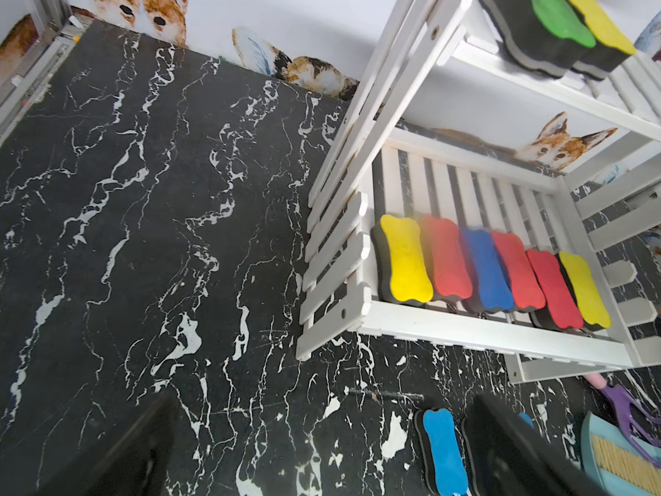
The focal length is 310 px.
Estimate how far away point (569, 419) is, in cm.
40.6
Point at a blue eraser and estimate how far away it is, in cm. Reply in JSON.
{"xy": [490, 300], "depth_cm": 25.4}
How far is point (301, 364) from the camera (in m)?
0.331
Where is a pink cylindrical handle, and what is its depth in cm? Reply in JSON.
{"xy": [599, 383], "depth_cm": 42.8}
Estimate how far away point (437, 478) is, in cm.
31.0
